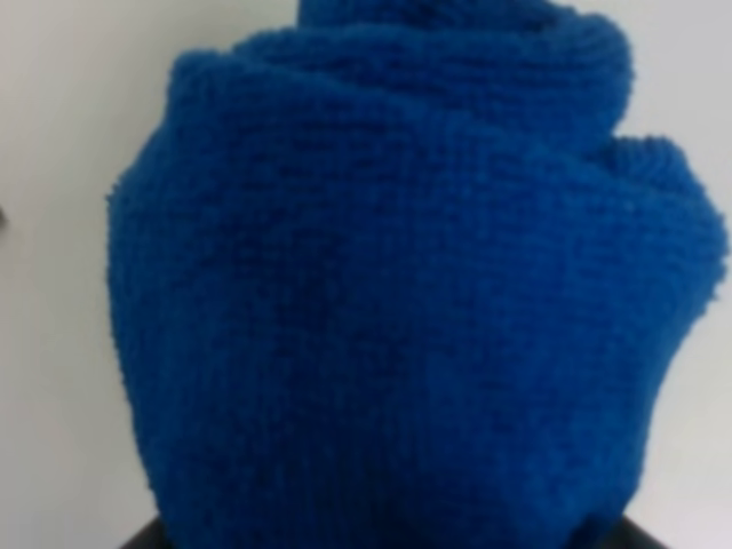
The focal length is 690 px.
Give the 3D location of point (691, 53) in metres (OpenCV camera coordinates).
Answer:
(0.162, -0.112, 0.354)

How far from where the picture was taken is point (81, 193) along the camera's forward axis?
0.371m

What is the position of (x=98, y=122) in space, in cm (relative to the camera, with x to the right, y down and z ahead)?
(-14.3, -8.1, 37.2)

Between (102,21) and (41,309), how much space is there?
157 mm

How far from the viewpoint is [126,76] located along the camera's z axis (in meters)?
0.373

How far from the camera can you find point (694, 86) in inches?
13.90

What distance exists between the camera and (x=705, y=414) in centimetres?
34.4

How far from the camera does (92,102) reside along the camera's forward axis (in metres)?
0.373

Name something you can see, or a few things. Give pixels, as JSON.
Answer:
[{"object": "cloth", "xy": [400, 287]}]

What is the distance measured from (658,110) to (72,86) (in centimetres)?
30.4

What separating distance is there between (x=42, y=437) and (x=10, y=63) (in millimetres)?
199

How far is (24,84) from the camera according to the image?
375 millimetres

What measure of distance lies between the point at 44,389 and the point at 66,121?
141 millimetres

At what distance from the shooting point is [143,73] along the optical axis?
1.222 ft

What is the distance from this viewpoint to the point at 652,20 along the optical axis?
35.6 centimetres
